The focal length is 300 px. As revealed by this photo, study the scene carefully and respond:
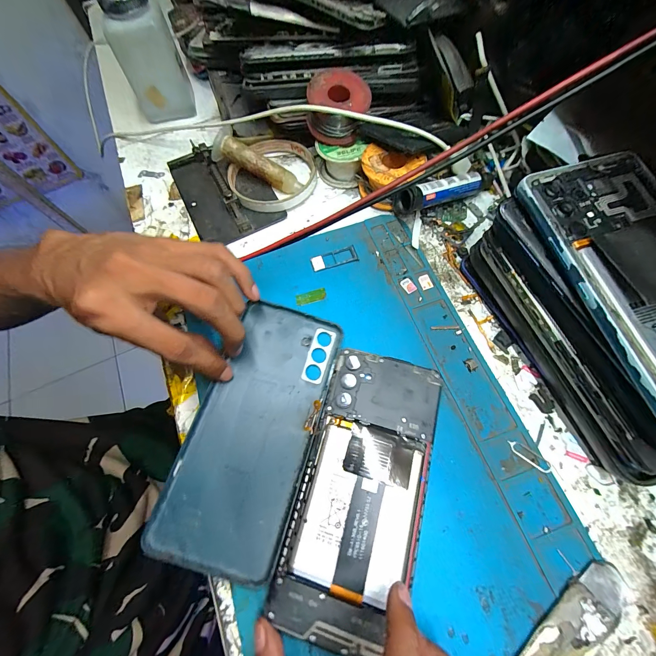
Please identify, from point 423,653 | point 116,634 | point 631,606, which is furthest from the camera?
point 116,634

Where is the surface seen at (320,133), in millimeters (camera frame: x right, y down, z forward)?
(-7, -172, 264)

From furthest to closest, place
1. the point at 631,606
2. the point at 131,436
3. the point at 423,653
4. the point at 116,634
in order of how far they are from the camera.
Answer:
1. the point at 131,436
2. the point at 116,634
3. the point at 631,606
4. the point at 423,653

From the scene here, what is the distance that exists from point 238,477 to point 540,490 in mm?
183

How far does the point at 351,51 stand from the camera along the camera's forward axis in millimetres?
249

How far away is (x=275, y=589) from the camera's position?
16.1 cm

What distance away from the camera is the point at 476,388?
20.5 centimetres

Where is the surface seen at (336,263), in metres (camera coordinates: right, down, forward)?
(0.007, -0.053, 0.247)

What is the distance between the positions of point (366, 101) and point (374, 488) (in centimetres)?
29.1

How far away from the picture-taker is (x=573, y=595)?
0.518ft

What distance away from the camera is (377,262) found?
24.8cm

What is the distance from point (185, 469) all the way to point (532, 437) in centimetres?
21.9

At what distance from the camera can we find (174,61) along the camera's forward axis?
1.037ft

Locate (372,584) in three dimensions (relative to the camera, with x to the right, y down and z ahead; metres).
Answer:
(0.024, 0.137, 0.159)

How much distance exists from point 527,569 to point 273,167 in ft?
1.109

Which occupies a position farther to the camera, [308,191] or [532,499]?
[308,191]

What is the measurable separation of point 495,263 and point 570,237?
0.152 feet

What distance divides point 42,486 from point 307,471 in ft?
0.784

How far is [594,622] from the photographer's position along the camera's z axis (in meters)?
0.152

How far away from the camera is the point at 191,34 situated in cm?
35.8

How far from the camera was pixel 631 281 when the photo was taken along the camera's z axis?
0.149 meters

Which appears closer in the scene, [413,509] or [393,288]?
[413,509]
